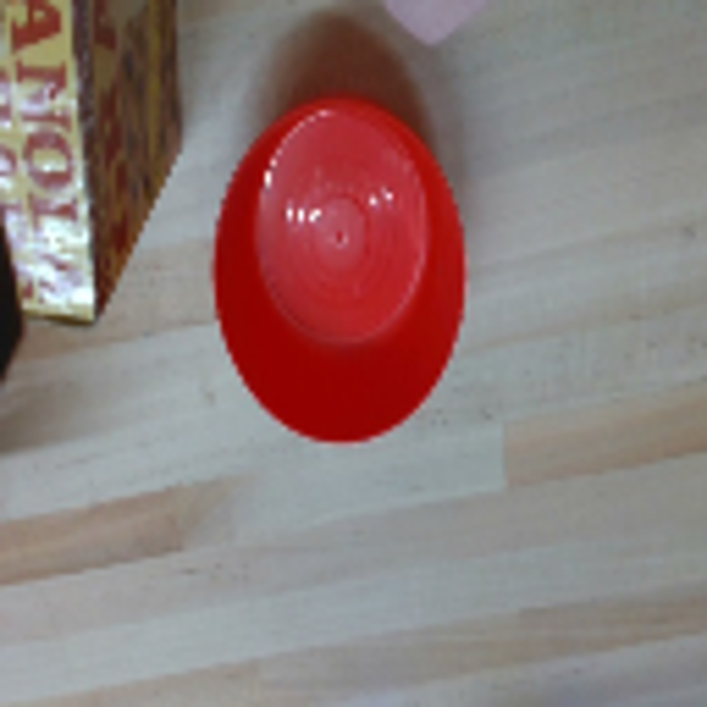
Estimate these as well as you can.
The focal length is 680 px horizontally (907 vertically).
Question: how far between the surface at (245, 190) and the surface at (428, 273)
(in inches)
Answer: approx. 3.8 in

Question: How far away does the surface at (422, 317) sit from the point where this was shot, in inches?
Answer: approx. 13.8 in

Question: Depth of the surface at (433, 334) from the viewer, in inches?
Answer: approx. 13.4 in

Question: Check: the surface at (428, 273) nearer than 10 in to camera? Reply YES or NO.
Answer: NO

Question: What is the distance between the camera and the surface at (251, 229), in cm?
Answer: approx. 34.5 cm

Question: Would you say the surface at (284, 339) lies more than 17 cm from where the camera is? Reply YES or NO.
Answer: YES

